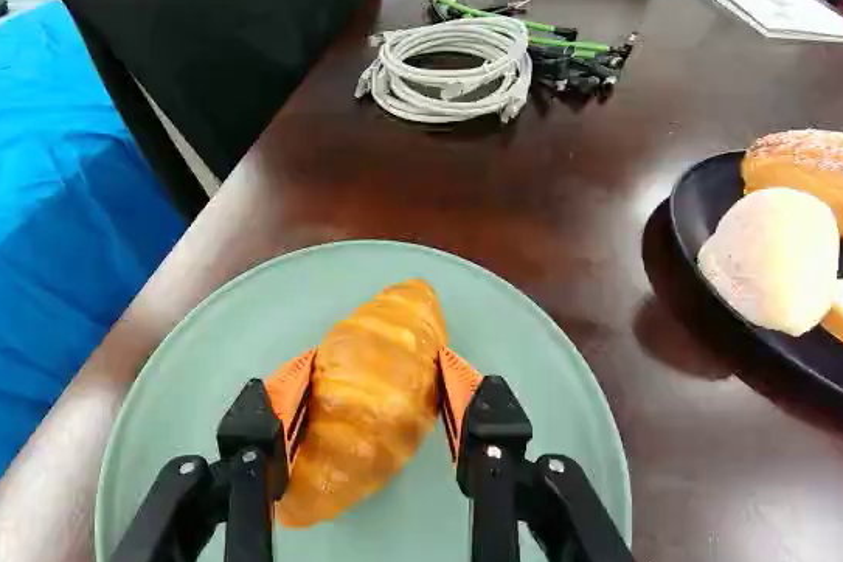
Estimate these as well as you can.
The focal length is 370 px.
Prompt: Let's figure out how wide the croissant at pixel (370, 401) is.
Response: 0.058 m

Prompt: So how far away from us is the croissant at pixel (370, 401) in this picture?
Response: 0.153 m

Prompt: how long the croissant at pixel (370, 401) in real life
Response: 0.109 m

